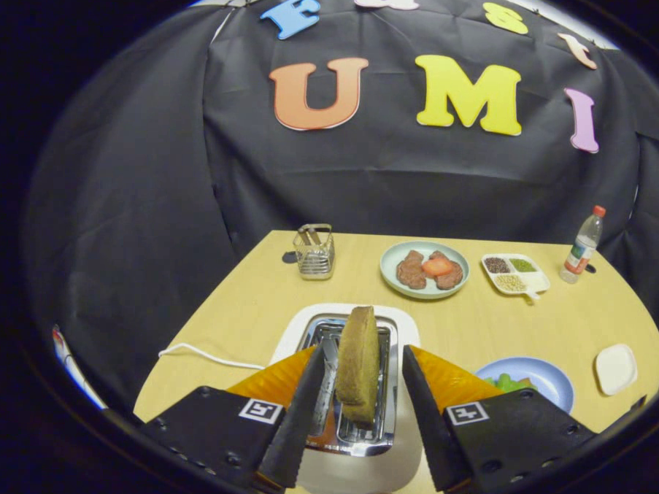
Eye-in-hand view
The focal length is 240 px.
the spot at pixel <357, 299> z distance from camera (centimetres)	44.9
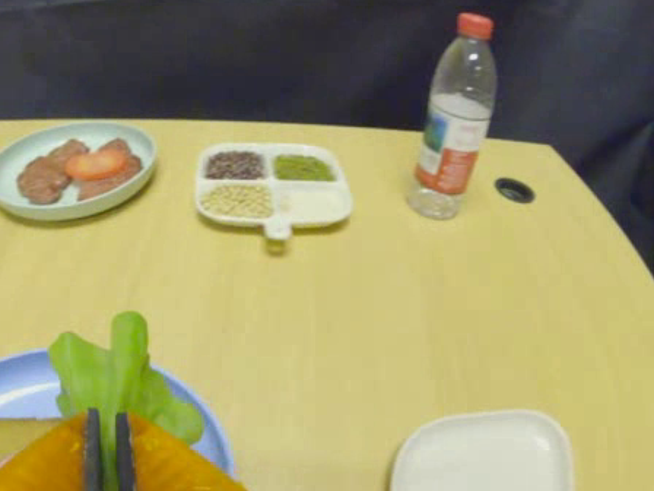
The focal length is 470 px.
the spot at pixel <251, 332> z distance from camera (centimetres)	34.8
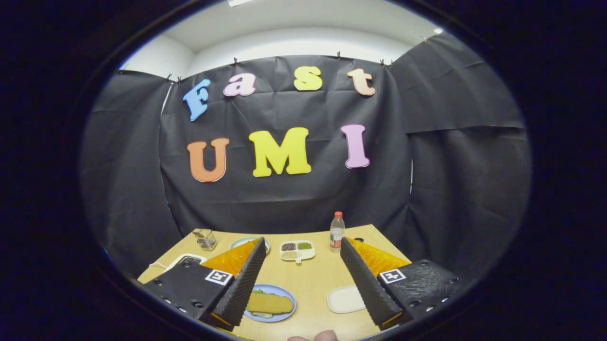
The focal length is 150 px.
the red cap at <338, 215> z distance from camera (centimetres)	58.1
